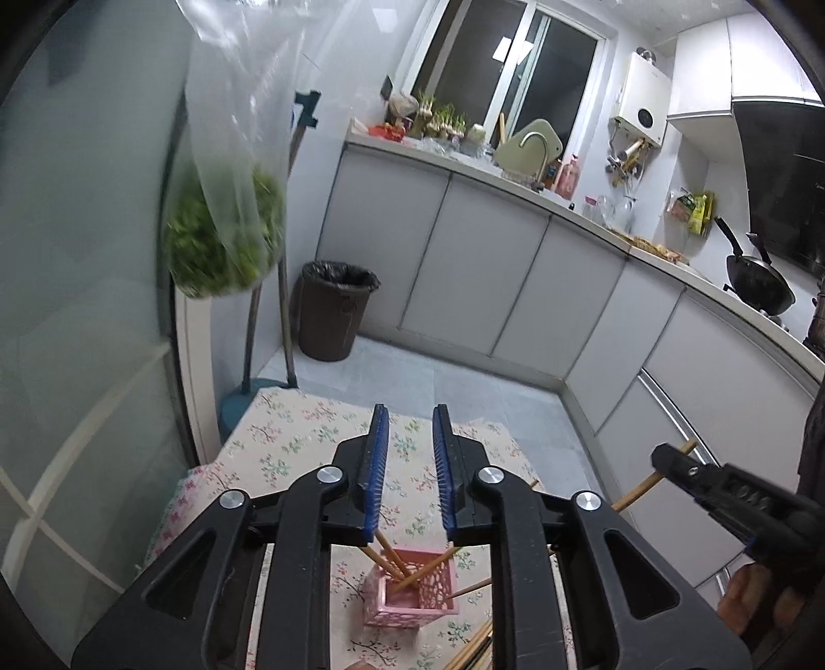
Question: Can you estimate how long the dark waste bin is, in centimeters? Answer in a sentence.
Answer: That's around 36.9 centimeters.

